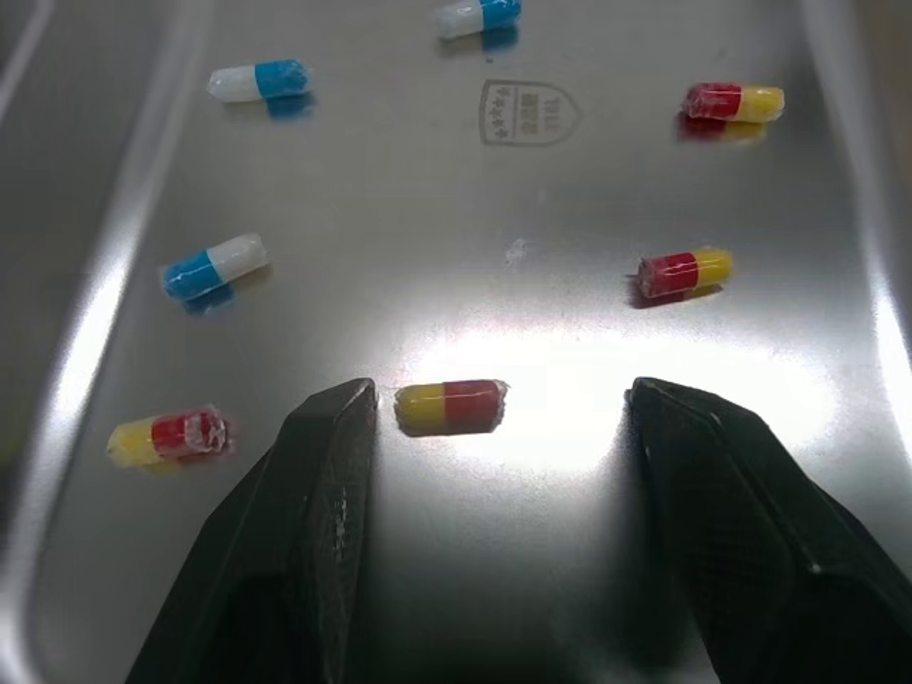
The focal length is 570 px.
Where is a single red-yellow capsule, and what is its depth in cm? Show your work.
Location: (449, 406)
Edge pixels: (395, 412), (503, 405)
Apparent size = √((503 − 395)² + (412 − 405)²) = 108 px
Real size ≈ 2.0 cm
Depth = focal length × real size / apparent size = 570 × 2.0 / 108 = 10.6 cm
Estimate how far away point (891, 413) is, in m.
0.102
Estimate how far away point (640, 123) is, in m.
0.131
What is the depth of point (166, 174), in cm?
12.9
